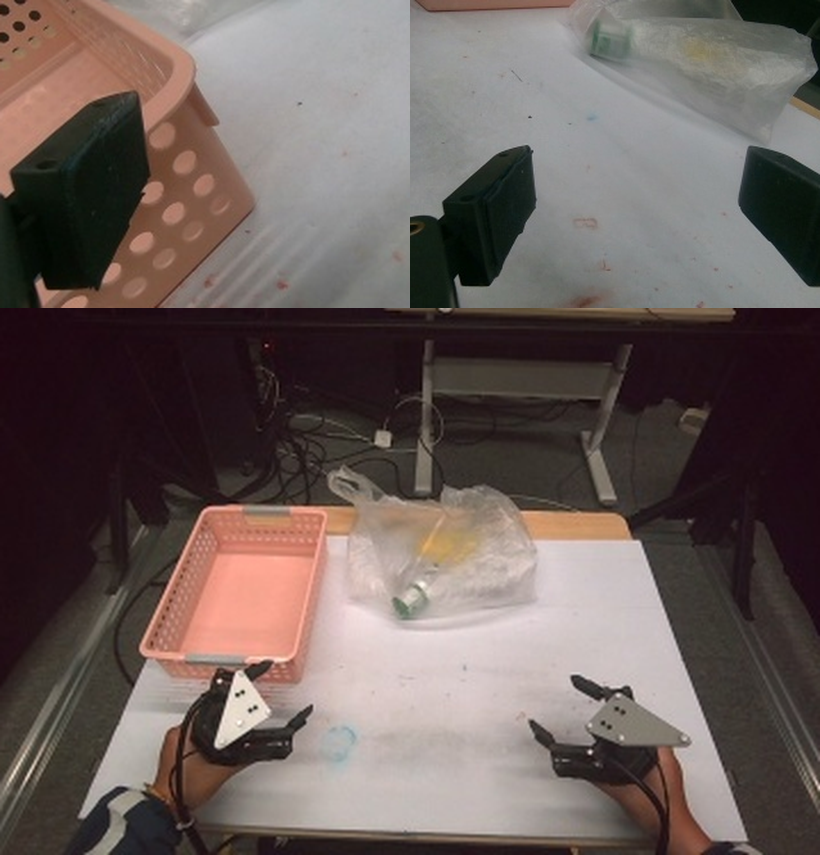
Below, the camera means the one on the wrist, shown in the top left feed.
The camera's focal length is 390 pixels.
Can you tell how far the point at (405, 184) is from the camera?
Approximately 15.2 cm.
The point at (92, 223) — depth?
Approximately 8.1 cm.
Is the distance from the camera to the point at (168, 98) greater than the distance to the point at (65, 272)?
Yes.
Compute the depth of the point at (227, 78) in camera coordinates.
Approximately 24.6 cm.
What's the distance from my viewpoint to the point at (247, 292)?
Approximately 15.8 cm.
